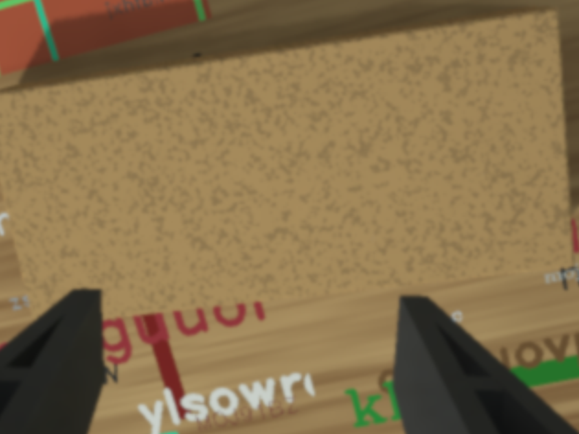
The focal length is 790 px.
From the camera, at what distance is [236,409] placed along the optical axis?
289 mm

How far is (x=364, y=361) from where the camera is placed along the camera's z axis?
0.923ft

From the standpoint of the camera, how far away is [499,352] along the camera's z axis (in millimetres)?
277

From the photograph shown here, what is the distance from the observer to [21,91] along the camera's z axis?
232mm

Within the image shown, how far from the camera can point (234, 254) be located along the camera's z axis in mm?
242
